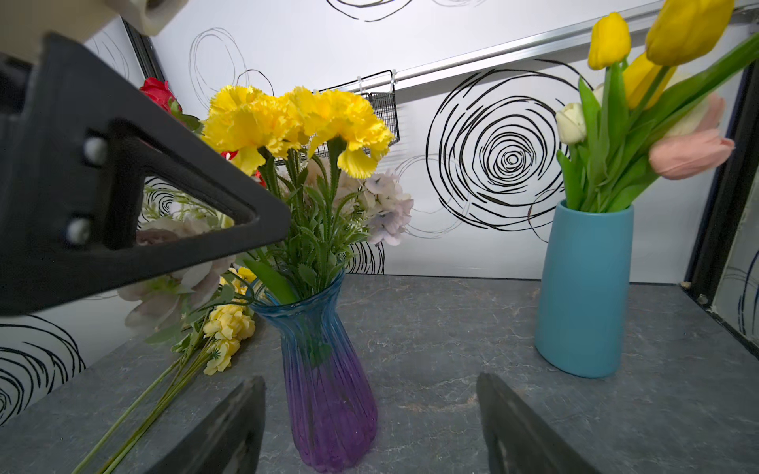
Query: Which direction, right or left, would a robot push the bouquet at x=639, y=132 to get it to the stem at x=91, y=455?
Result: Left.
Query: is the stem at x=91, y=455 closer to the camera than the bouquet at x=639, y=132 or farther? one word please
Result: Farther.
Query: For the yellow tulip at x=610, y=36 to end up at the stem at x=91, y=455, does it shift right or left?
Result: Left.
